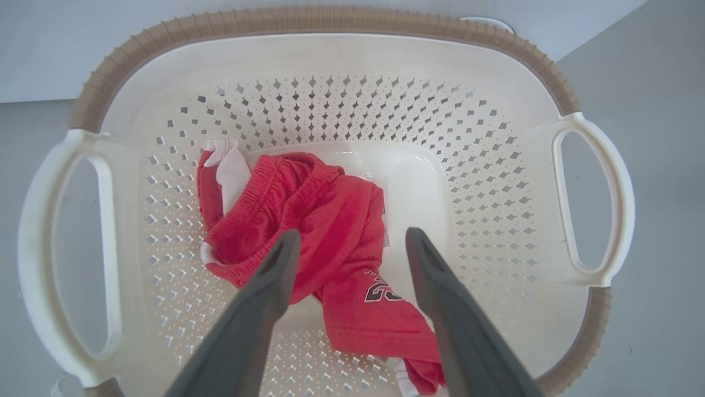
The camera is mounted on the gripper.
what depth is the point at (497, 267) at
8 inches

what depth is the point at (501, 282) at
8 inches

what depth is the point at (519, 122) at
7 inches

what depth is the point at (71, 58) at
7 inches

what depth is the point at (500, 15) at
7 inches

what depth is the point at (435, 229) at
10 inches

